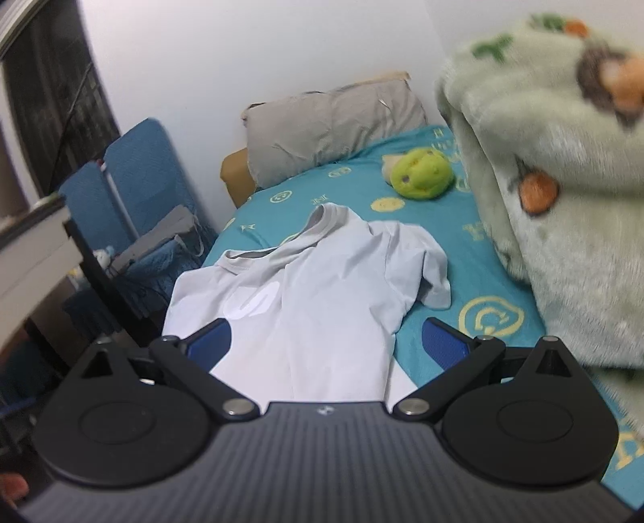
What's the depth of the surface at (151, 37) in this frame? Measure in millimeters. 944 millimeters
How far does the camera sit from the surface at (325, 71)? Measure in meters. 1.097 meters
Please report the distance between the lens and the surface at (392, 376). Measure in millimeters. 252 millimeters
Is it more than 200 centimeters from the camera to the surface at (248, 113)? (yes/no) no
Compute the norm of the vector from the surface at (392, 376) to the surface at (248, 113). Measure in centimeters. 113.2 centimeters
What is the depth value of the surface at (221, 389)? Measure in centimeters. 6.2 centimeters
